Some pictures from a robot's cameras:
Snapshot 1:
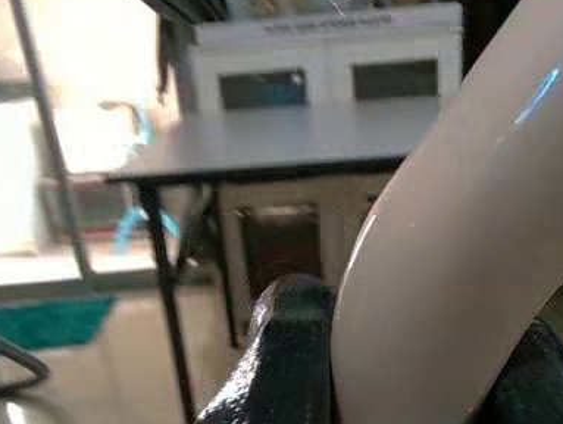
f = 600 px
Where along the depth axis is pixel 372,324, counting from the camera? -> 62 mm.
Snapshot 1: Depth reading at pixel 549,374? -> 61 mm.
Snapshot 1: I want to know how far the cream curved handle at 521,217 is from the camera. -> 55 mm.
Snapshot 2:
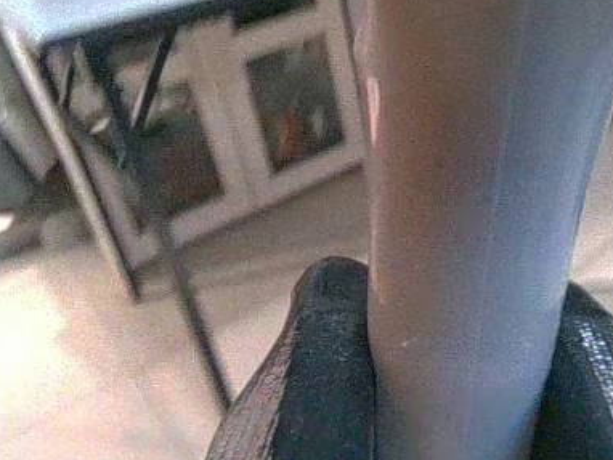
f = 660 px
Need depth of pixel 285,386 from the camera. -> 63 mm.
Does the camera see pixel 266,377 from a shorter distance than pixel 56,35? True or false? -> True.
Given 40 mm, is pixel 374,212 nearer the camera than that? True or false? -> False.
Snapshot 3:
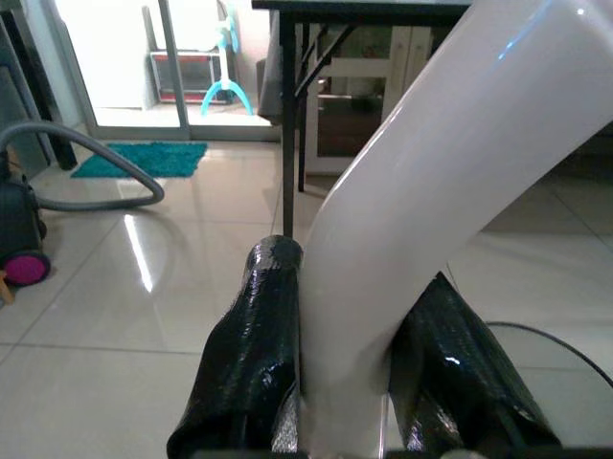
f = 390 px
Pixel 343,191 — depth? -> 62 mm.
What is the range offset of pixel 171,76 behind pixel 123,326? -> 697 mm.
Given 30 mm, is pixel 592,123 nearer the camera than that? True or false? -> False.
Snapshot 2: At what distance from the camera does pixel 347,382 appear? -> 63 mm.
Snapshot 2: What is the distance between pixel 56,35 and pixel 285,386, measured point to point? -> 661 mm.
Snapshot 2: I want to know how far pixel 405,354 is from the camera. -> 65 mm.
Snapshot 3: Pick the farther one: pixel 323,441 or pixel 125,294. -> Pixel 125,294.
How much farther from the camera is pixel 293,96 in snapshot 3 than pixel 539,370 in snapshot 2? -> 681 mm.
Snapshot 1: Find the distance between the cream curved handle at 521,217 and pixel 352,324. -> 21 mm.
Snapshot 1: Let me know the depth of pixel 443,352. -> 58 mm.
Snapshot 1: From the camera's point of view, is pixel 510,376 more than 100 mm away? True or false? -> False.
